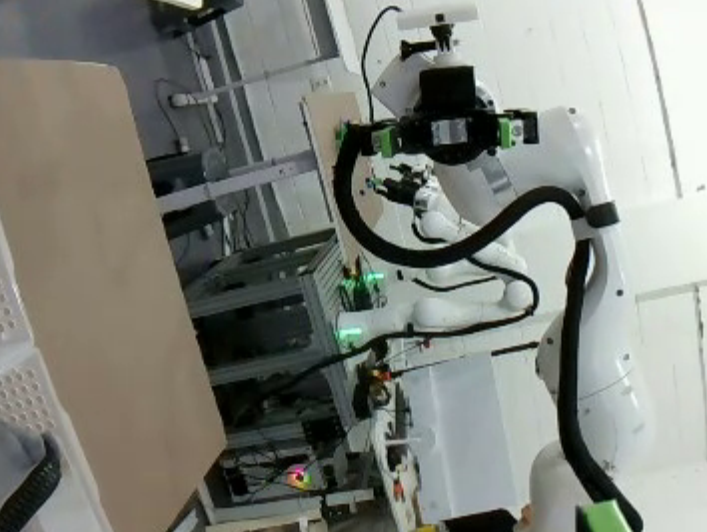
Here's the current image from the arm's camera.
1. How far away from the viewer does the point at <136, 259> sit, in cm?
94.5 cm
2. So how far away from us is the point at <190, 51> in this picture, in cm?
383.1 cm
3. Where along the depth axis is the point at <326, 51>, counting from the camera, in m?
3.468 m
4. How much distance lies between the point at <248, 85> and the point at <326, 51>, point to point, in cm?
79.9 cm
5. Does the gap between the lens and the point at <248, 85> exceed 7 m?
no
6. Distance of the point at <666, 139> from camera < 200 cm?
no
